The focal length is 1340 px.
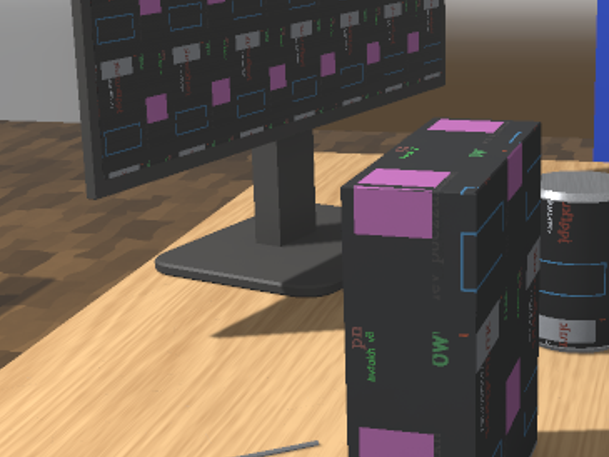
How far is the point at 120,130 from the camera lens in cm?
91.7

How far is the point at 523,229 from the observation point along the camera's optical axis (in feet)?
2.180

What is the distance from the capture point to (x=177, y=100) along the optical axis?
964 millimetres

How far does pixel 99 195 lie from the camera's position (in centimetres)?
90.7

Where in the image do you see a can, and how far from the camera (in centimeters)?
[584,261], 86.1 centimeters

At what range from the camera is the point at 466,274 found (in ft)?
1.855

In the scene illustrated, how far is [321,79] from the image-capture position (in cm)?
111.9

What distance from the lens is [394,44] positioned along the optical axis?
1216mm

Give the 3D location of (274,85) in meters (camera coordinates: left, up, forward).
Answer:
(0.024, 0.113, 1.063)

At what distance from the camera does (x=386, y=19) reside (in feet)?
3.930

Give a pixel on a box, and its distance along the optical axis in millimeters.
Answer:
[441, 344], 578 millimeters
